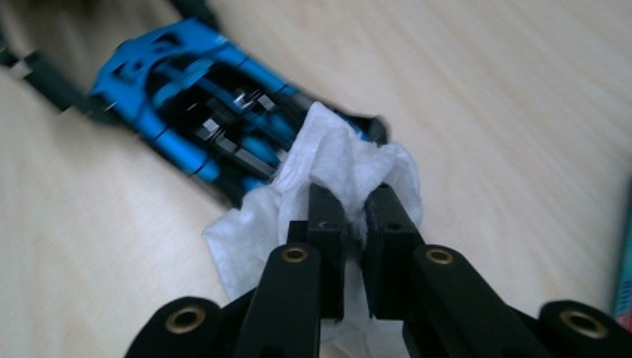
- what depth is the crumpled white wipe at pixel [336, 175] at
- Approximately 8.5 cm.
- what depth is pixel [21, 315] at
- Approximately 13.2 cm.
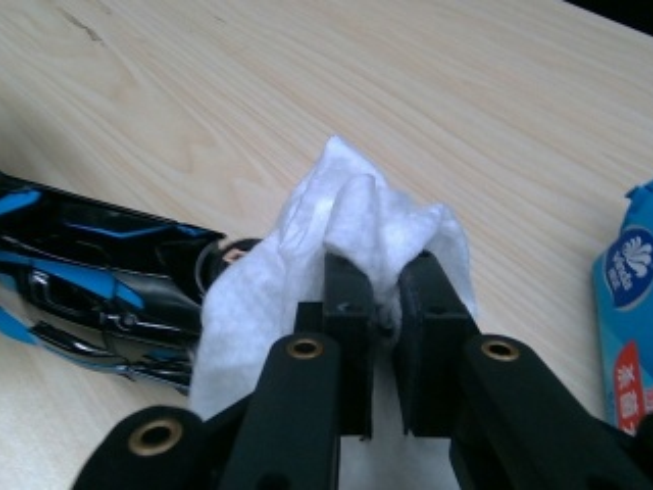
- what depth is the crumpled white tissue at pixel [349, 235] at
- Approximately 8.8 cm.
- what depth is pixel [635, 356] at
- Approximately 14.5 cm.
